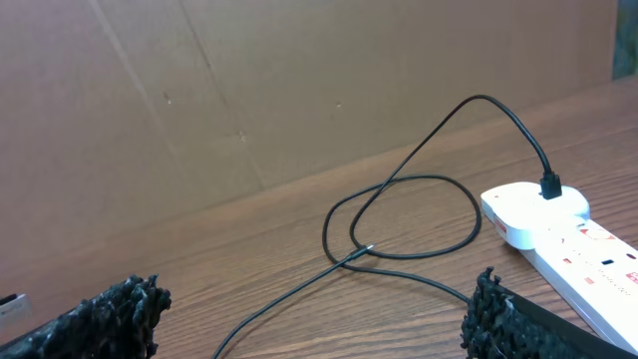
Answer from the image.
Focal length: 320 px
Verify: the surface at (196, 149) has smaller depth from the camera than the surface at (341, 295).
no
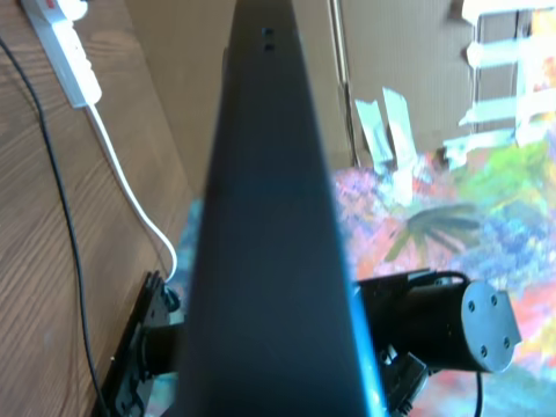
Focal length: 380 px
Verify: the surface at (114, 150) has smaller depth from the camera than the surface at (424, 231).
yes
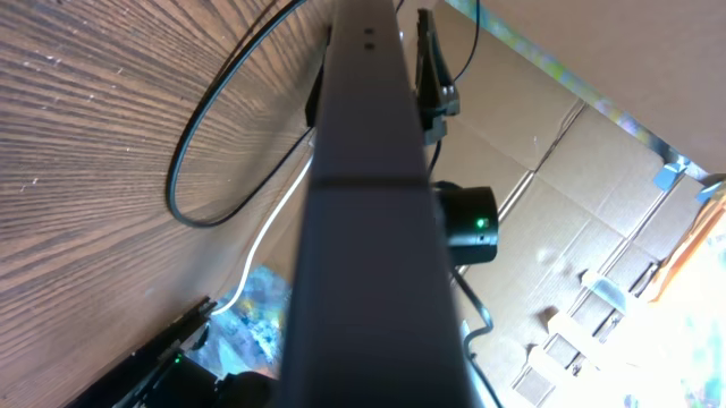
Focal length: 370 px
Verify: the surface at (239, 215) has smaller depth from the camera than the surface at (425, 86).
no
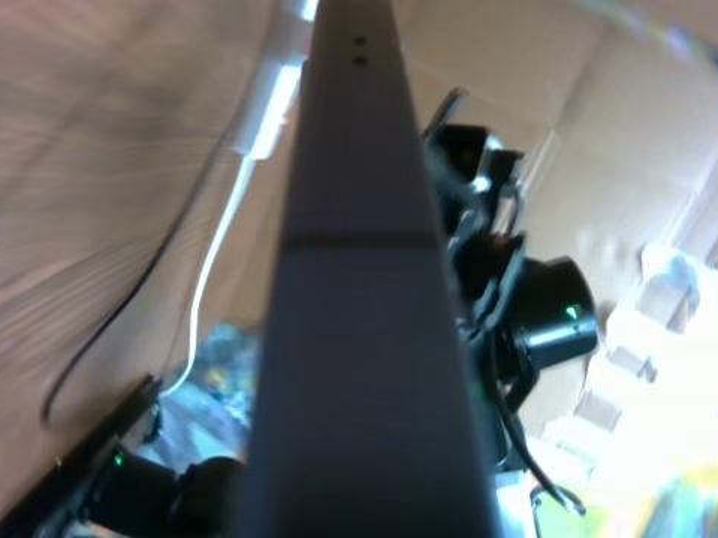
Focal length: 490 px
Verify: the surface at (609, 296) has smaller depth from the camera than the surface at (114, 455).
no
